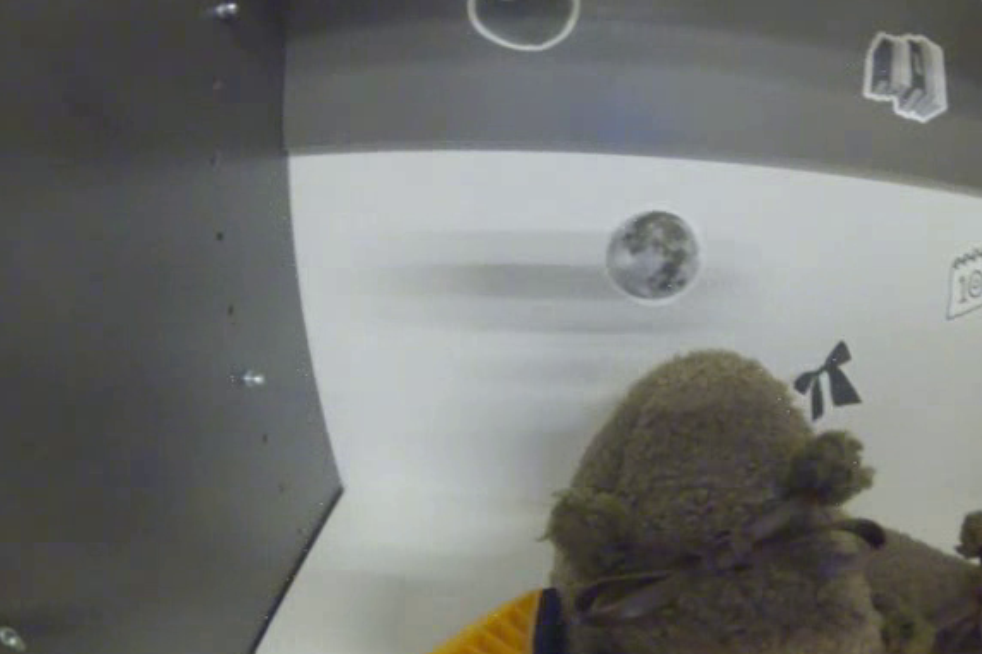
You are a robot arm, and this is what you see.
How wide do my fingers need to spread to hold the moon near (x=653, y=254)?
About 4.1 centimetres

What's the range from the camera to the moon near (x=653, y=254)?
About 22.9 centimetres

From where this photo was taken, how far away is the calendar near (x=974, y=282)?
About 22.6 centimetres

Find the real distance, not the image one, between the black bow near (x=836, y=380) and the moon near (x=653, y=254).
About 12.1 centimetres

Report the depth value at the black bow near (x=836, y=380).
About 25.2 centimetres

